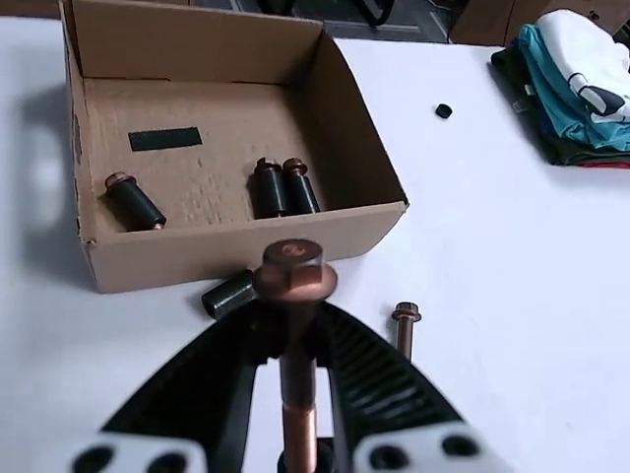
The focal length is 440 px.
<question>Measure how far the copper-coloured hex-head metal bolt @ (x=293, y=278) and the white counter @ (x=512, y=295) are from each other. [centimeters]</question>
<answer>29.1 centimeters</answer>
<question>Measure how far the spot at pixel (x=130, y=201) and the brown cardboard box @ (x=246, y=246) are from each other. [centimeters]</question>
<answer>8.4 centimeters</answer>
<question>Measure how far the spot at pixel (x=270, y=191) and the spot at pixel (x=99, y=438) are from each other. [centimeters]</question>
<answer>24.8 centimeters</answer>
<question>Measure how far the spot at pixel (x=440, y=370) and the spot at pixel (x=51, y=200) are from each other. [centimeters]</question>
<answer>27.7 centimeters</answer>
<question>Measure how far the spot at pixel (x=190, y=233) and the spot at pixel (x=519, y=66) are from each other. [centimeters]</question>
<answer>44.6 centimeters</answer>
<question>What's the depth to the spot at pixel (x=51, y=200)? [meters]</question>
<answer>0.284 meters</answer>
